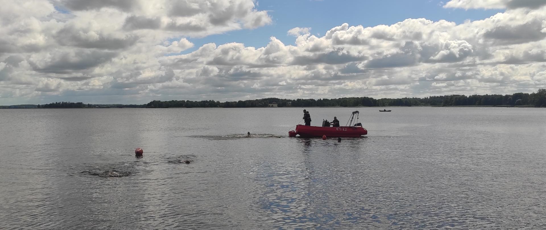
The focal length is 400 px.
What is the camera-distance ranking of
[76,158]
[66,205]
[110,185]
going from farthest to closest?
[76,158], [110,185], [66,205]

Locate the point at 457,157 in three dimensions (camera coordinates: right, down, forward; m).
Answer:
(13.58, 3.13, 29.30)

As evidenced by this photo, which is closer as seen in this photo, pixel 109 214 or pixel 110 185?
pixel 109 214

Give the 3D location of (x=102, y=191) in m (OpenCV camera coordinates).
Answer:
(-7.65, 3.45, 17.86)

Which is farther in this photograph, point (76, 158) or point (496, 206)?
point (76, 158)

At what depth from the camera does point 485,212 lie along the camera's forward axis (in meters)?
14.4

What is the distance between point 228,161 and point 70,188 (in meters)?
10.8

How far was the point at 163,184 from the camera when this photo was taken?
63.5 feet

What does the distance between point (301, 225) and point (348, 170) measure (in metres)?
11.4

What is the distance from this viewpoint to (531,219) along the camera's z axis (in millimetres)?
13539

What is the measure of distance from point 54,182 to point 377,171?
1745 cm

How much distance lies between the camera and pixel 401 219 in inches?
535

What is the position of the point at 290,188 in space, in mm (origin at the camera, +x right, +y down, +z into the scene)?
(821, 3409, 18406)

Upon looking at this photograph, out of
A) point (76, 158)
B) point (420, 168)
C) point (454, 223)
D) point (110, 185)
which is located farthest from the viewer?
point (76, 158)

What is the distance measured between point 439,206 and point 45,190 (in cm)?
1693

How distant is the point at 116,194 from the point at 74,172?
24.5ft

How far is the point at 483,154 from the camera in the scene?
101ft

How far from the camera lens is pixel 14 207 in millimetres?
15219

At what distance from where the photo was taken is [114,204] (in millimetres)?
15719

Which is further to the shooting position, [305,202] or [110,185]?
[110,185]

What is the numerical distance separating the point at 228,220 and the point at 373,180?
951cm

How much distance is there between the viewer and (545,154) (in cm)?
3069

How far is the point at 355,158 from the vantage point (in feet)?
94.6
